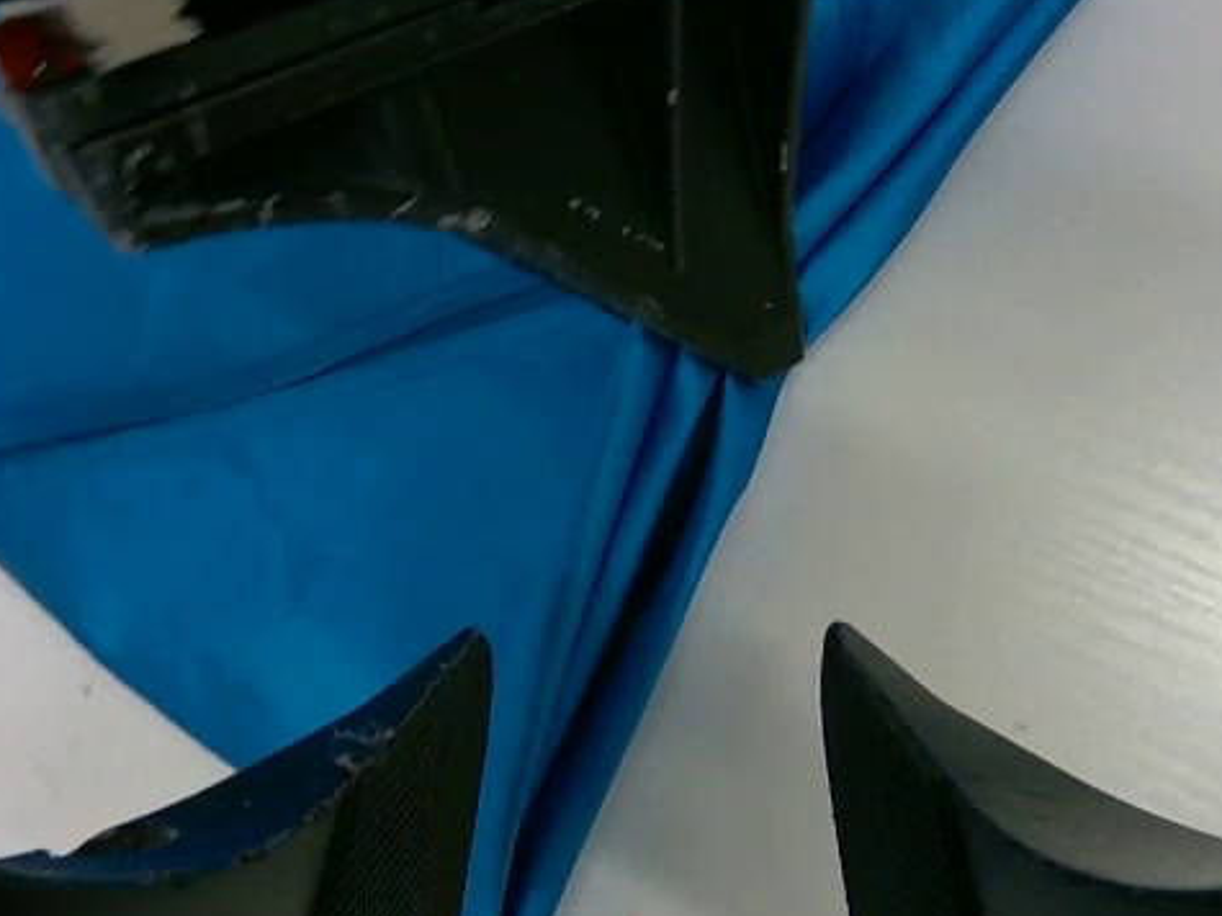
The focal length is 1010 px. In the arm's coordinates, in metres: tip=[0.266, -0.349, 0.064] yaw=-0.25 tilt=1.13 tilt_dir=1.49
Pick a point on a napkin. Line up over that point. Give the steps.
Napkin: at (286, 418)
Spot straight below the gripper: (743, 674)
Gap right in the picture: about -0.109 m
Gap up in the picture: about 0.063 m
Picture right, in the arm's axes = (cos(yaw), sin(yaw)) = (cos(-0.25), sin(-0.25)) = (0.969, -0.247)
Picture up, in the arm's axes = (-sin(yaw), cos(yaw)) = (0.247, 0.969)
Move = gap right * picture right + gap up * picture up = -0.109 * (0.969, -0.247) + 0.063 * (0.247, 0.969) = (-0.090, 0.088) m
Goal = tip + move = (0.266, -0.349) + (-0.090, 0.088) = (0.176, -0.261) m
Length of the move = sqrt((-0.090)^2 + 0.088^2) = 0.126 m
Lined up before moving (within 0.02 m)? 0.126 >= 0.02, so no
